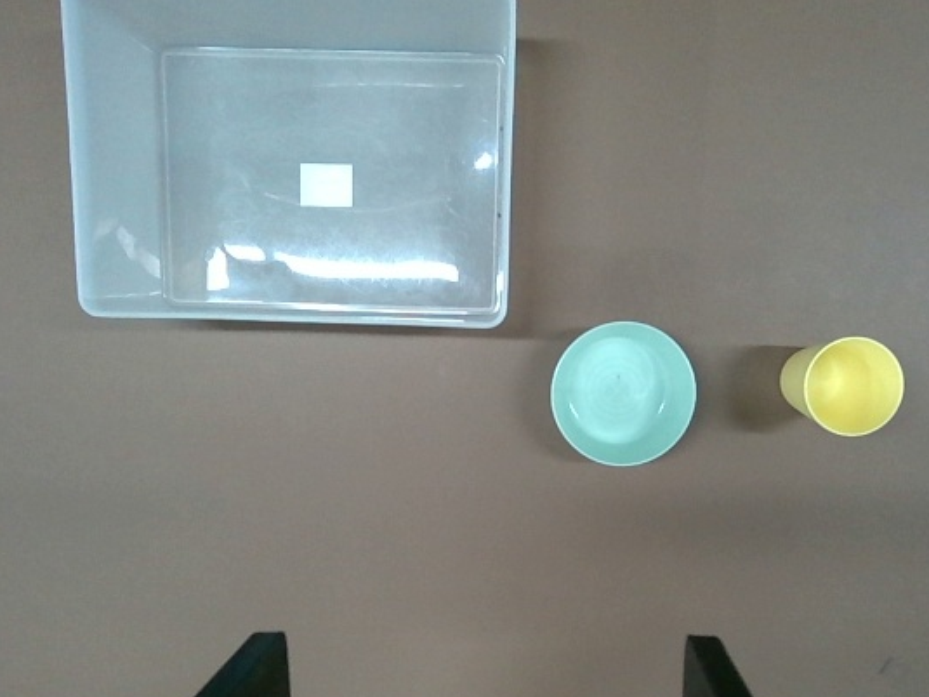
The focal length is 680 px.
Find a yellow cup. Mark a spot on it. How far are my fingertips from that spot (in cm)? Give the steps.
Where the fingertips would meet: at (485, 675), depth ≈ 16.4 cm
Yellow cup: at (844, 383), depth ≈ 57.0 cm
Ahead = object depth − fingertip depth = 57.0 − 16.4 = 40.6 cm
Right of the fingertips ≈ 28.0 cm
Down from the fingertips ≈ -9.4 cm
Total distance = √(ahead² + right² + down²) = √(40.6² + 28.0² + (-9.4)²) = 50.2 cm
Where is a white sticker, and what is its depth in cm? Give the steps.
Pixel: (323, 183)
Opposite edges: (301, 185), (351, 185)
Span in pixels = 351 − 301 = 50 px
Physical span ≈ 4.4 cm
Distance from the camera = focal length × physical span / span in pixels = 680 × 4.4 / 50 = 59.8 cm
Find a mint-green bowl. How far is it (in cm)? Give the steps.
Pixel: (624, 379)
Opposite edges: (551, 393), (695, 393)
Span in pixels = 695 − 551 = 144 px
Physical span ≈ 12.2 cm
Distance from the camera = focal length × physical span / span in pixels = 680 × 12.2 / 144 = 57.6 cm
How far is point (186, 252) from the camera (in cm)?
58.8
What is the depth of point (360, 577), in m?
0.625
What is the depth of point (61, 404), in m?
0.607
